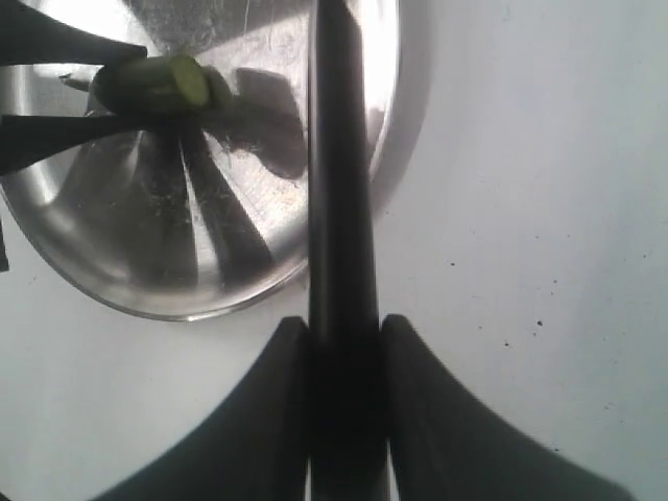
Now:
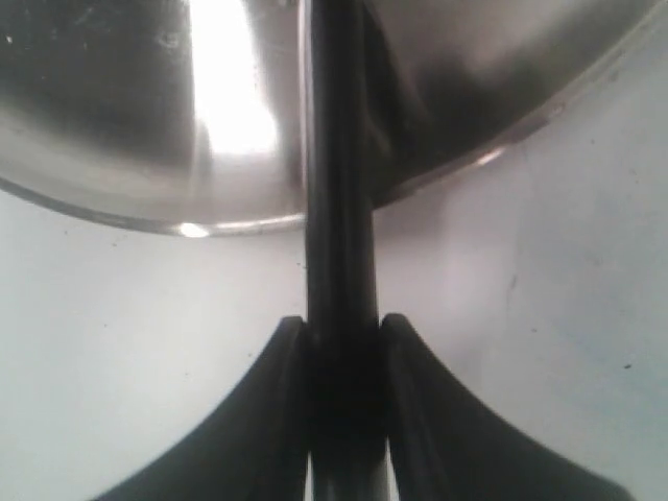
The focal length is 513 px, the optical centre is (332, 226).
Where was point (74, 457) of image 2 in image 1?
[56, 423]
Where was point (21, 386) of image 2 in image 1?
[41, 379]
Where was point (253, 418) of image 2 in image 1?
on the gripper
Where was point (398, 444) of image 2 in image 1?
on the gripper
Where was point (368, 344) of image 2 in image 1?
on the gripper
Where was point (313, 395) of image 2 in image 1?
on the gripper
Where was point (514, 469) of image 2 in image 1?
on the gripper
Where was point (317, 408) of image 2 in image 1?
on the gripper
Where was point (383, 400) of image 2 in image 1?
on the gripper
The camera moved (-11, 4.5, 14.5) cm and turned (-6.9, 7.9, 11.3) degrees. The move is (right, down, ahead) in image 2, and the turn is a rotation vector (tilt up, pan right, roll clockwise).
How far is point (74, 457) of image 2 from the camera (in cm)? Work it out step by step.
Same point in image 1: (56, 423)
Lens distortion: small
Without the rotation = (56, 423) rotated by (6.9, -7.9, -11.3) degrees = (14, 426)
Disparity in x = 14 − 74 = -60 px
Pixels from centre = 14 − 332 = -318 px
Depth = (focal length × move right − pixels from centre × move ahead) / disparity = (513 × (-11) − (-318) × 14.5) / (-60) = (-5643 − (-4611)) / (-60) = -1032 / (-60) = 17.2 cm
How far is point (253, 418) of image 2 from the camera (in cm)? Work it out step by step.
Same point in image 1: it moves with the camera, so can't triangulate
Depth ≈ 7.9 cm
